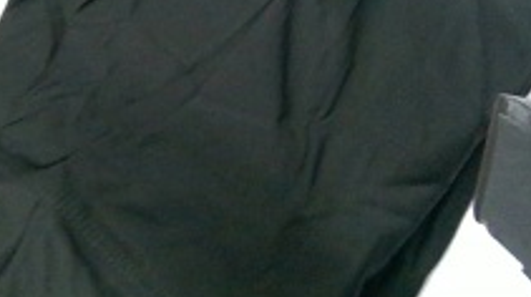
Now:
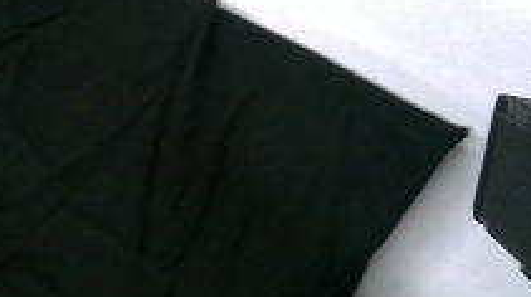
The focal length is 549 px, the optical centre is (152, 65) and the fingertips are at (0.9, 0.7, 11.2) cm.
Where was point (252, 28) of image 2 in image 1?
out of view
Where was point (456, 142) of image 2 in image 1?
out of view
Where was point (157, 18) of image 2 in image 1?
out of view
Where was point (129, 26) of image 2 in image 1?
out of view
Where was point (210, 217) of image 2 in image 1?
[351, 81]
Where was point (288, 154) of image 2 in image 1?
[421, 23]
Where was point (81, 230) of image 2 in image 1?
[220, 108]
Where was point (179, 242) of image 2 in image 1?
[323, 105]
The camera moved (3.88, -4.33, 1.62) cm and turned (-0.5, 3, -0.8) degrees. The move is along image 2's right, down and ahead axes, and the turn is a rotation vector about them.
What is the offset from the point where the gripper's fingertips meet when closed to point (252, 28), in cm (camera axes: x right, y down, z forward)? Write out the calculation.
Match in image 1: out of view, so can't triangulate
Depth ≈ 20.3 cm
Right of the camera = (x - centre x) × depth / focal length = (252 - 152) × 20.3 / 549 = 3.7 cm
Down from the camera = (y - centre y) × depth / focal length = (28 - 65) × 20.3 / 549 = -1.4 cm
From the fingertips = (right, down, depth) - fingertips = (3.7, -1.4, 20.3) - (0.9, 0.7, 11.2) = (2.8, -2.1, 9.1) cm
Is that point where the fingertips would close? no
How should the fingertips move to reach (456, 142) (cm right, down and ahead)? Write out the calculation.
Match in image 1: out of view, so can't triangulate
Depth ≈ 15.8 cm
Right of the camera = (x - centre x) × depth / focal length = (456 - 152) × 15.8 / 549 = 8.7 cm
Down from the camera = (y - centre y) × depth / focal length = (142 - 65) × 15.8 / 549 = 2.2 cm
From the fingertips = (right, down, depth) - fingertips = (8.7, 2.2, 15.8) - (0.9, 0.7, 11.2) = (7.8, 1.5, 4.6) cm
Is that point where the fingertips would close? no
